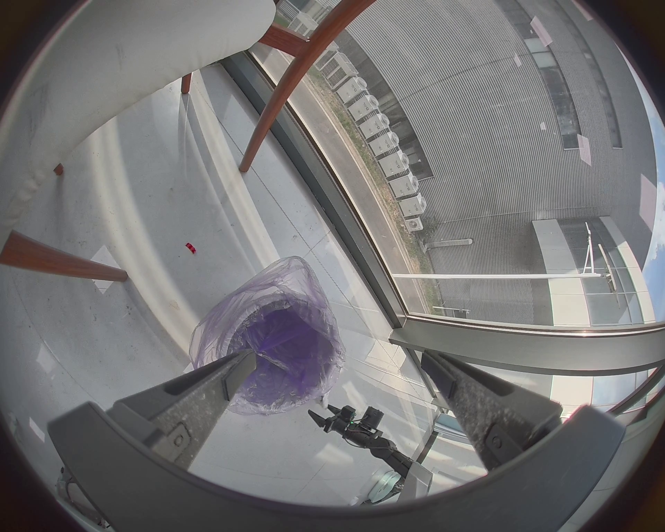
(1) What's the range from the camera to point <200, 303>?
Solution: approximately 39.5 cm
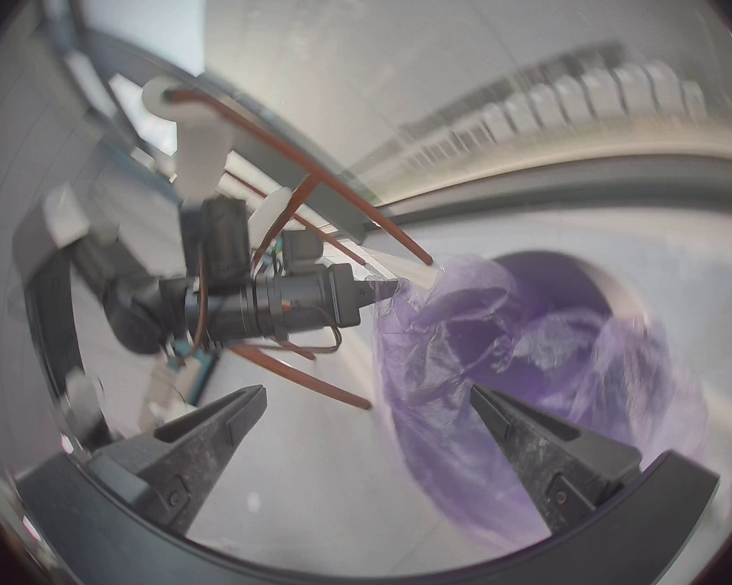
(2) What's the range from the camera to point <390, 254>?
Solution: approximately 80.9 cm
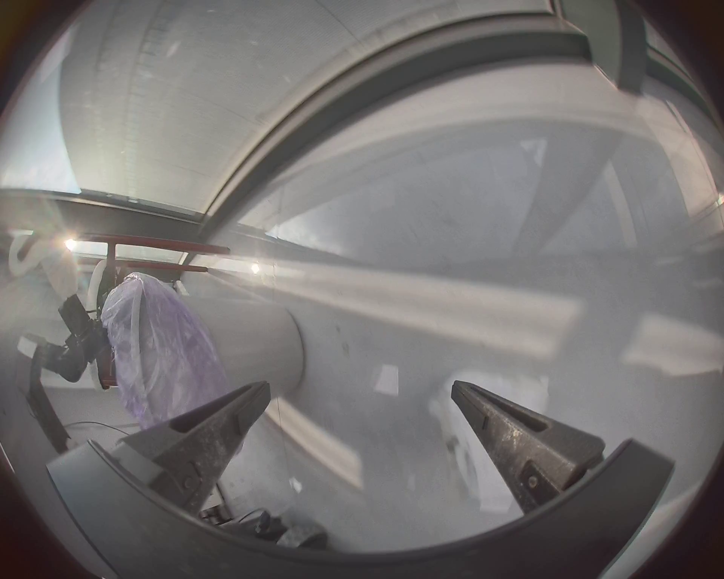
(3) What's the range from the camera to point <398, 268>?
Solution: approximately 24.2 cm
